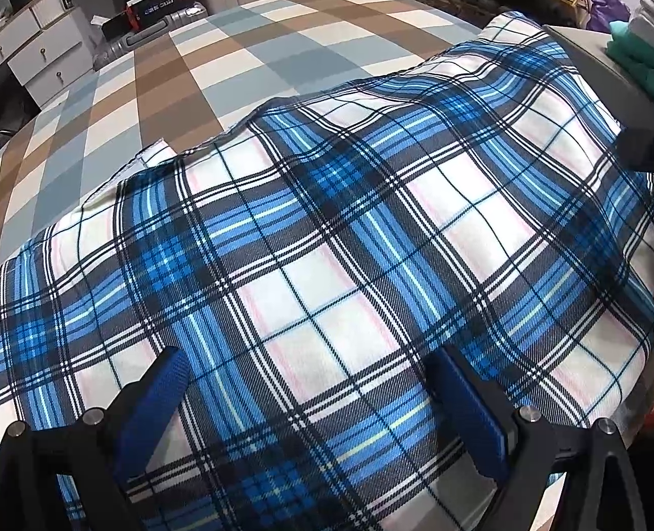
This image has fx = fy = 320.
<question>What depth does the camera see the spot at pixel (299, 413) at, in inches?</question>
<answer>3.7 in</answer>
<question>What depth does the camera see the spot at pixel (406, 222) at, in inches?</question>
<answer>4.6 in</answer>
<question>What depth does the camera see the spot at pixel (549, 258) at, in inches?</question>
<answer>4.2 in</answer>
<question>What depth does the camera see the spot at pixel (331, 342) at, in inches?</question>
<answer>4.1 in</answer>
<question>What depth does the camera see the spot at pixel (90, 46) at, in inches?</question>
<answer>32.1 in</answer>
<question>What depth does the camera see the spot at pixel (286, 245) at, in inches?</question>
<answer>4.7 in</answer>
